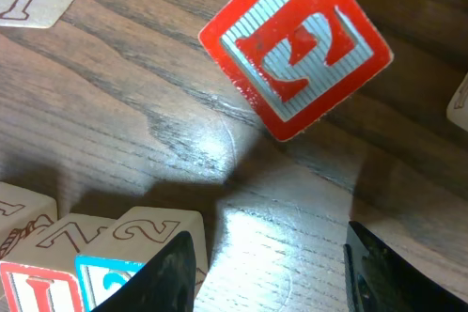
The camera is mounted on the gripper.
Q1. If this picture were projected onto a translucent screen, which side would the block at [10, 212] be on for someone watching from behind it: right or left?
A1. right

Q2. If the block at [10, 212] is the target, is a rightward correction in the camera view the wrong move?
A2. yes

